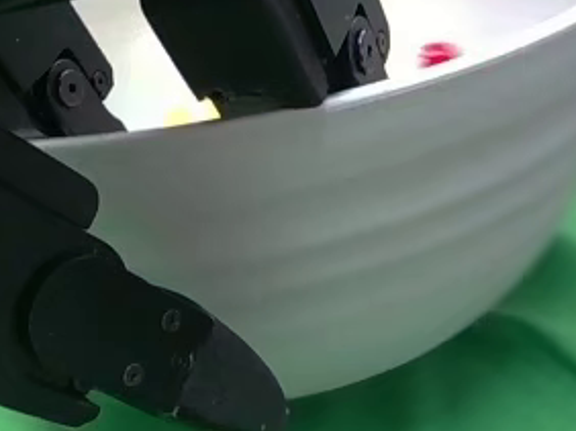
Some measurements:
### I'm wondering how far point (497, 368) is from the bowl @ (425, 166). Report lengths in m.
Estimated: 0.076m.

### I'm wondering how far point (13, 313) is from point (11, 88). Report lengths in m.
Estimated: 0.059m.

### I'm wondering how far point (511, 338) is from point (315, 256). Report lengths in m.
Estimated: 0.080m.

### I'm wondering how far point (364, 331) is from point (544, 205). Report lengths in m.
Estimated: 0.048m.

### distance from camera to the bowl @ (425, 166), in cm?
Maybe 15.2cm.

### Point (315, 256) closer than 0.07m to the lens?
No

